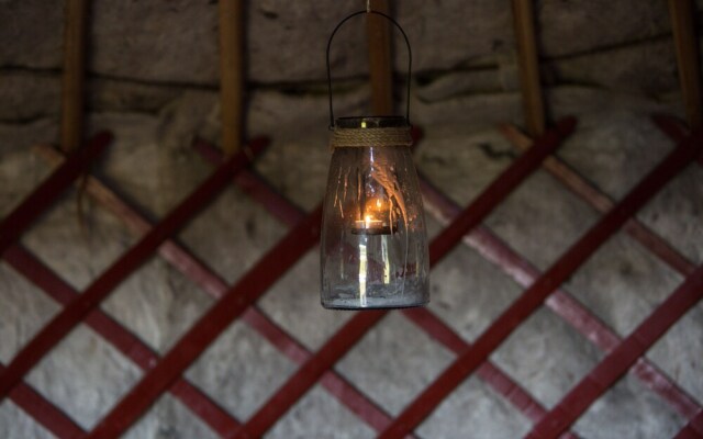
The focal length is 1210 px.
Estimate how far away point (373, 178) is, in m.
1.517
